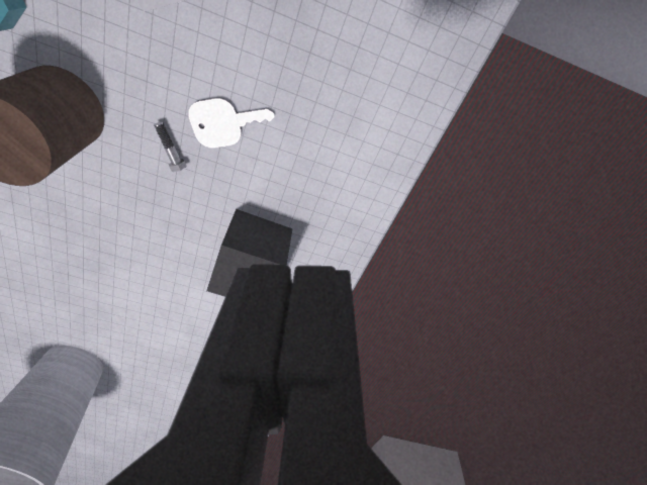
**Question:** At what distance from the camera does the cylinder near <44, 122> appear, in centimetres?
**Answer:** 17.7

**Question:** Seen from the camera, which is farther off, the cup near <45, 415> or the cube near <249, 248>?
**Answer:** cup

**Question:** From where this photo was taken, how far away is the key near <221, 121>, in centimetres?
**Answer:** 21.8

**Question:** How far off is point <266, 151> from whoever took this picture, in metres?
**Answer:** 0.232

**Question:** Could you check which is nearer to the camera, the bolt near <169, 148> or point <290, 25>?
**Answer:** point <290, 25>

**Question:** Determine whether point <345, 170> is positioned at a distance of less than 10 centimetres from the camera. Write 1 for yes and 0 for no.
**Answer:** 0

